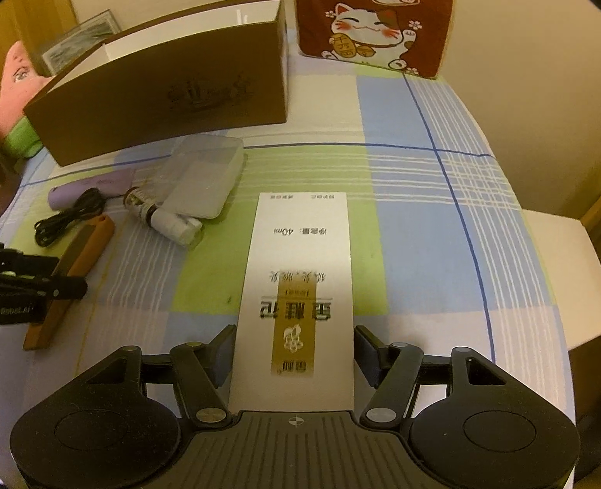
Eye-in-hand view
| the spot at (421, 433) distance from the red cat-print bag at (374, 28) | 18.0 inches |
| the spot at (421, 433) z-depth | 1.9 inches |
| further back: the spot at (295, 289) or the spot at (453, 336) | the spot at (453, 336) |
